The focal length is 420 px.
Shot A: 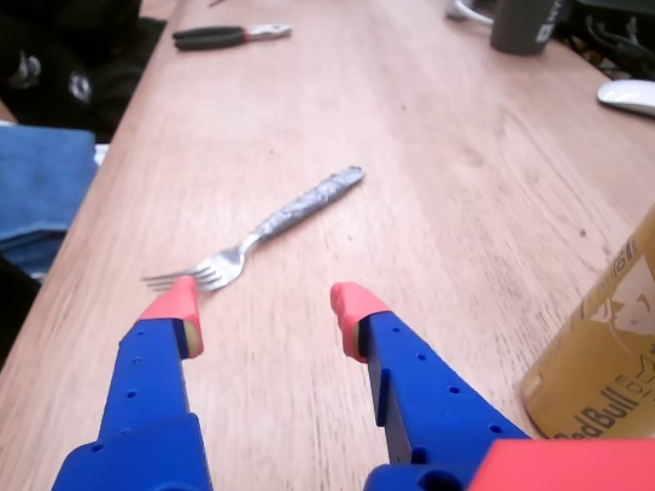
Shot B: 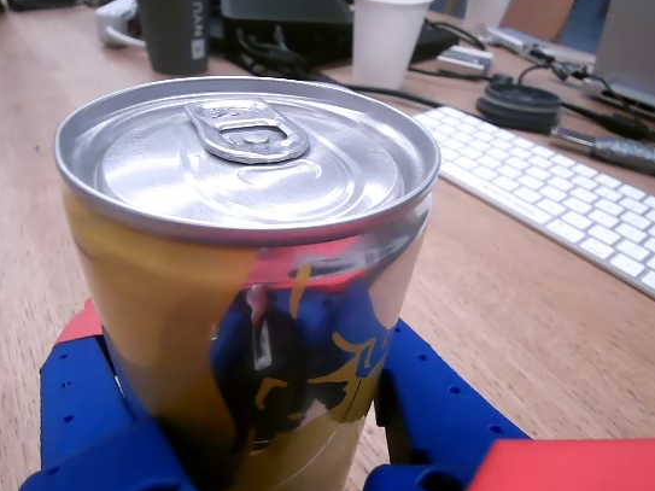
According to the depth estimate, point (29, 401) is 16 cm from the camera.
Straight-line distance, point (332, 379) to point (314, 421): 1 cm.
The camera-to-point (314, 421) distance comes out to 8 cm.
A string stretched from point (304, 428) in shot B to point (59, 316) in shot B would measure 17 cm.
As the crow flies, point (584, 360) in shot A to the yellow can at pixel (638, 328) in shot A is 3 cm.
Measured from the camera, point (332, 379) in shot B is 7 cm away.
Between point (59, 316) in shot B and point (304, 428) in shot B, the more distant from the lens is point (59, 316) in shot B.
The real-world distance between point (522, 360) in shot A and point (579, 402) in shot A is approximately 6 cm.
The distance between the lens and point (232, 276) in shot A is 27 cm.
